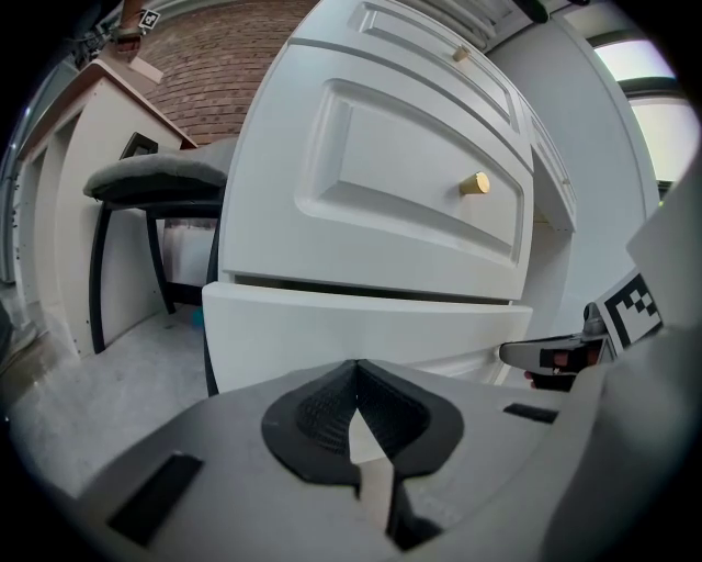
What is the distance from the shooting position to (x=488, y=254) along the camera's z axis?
16.2cm

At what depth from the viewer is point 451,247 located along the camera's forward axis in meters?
0.141

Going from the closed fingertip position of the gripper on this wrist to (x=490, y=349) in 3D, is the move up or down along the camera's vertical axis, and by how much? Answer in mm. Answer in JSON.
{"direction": "down", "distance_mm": 31}

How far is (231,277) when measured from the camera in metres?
0.103

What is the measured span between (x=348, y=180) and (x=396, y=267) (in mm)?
74

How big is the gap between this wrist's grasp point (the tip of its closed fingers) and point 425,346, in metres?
0.052

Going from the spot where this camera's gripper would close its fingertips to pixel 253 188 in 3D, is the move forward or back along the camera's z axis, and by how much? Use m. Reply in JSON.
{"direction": "back", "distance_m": 0.019}

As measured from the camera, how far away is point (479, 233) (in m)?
0.149

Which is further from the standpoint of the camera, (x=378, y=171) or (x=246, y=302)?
(x=378, y=171)

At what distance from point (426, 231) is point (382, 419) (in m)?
0.143

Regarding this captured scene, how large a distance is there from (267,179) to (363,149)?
0.072 metres

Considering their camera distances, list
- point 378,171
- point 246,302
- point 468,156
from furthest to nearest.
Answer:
1. point 468,156
2. point 378,171
3. point 246,302

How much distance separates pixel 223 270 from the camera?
0.317 ft

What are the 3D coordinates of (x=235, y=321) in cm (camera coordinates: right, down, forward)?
(-7.3, 2.6, 8.9)

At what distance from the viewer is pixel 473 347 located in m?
0.140

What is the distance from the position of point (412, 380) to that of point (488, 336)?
133 millimetres

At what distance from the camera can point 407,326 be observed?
0.115 m

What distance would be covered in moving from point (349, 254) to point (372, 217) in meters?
0.033

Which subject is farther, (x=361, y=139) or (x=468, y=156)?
(x=468, y=156)

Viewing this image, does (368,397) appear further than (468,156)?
No

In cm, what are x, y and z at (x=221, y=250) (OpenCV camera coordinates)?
(-9.0, -2.0, 9.5)

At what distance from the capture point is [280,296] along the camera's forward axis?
9.7cm

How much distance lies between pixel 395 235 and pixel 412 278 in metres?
0.039

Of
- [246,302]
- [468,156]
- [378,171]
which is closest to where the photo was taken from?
[246,302]

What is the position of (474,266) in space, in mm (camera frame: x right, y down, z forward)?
(129, -15, 153)

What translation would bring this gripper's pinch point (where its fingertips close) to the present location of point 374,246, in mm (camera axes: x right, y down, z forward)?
(8, -78, 11)

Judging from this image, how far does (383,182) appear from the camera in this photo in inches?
4.45
